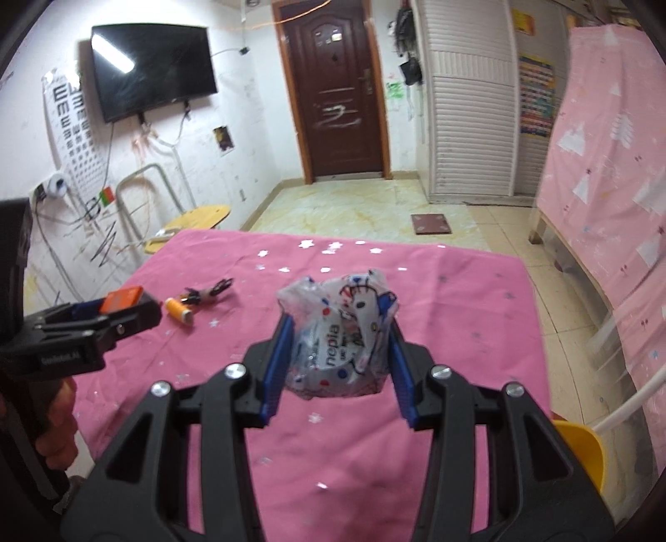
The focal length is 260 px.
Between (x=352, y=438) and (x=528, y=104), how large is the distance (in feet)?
7.55

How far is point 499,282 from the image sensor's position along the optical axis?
0.767ft

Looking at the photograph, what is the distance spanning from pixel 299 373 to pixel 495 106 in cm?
209.5

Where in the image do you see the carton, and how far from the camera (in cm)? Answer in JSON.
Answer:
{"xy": [122, 301], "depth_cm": 13.4}

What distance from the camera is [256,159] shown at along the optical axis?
2148mm

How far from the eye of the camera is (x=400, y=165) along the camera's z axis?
7.933 ft

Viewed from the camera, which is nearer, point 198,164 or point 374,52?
point 198,164

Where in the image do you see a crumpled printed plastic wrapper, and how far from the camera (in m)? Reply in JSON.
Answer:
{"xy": [341, 329], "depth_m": 0.103}

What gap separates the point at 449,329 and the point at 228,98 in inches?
85.47

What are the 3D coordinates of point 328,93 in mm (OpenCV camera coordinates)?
(-92, -1637, 2087)

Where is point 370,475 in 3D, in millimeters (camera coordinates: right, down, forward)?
(21, 136, 122)

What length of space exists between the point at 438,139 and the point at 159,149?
1.82 meters

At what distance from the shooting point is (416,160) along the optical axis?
7.666ft

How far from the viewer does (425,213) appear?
1.86 m

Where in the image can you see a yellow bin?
(583, 454)

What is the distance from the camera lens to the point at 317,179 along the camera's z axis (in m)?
2.67

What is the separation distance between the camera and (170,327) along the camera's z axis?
24.7 centimetres

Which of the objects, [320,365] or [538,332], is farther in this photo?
[538,332]

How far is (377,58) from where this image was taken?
1.74 m

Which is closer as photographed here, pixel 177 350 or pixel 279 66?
pixel 177 350
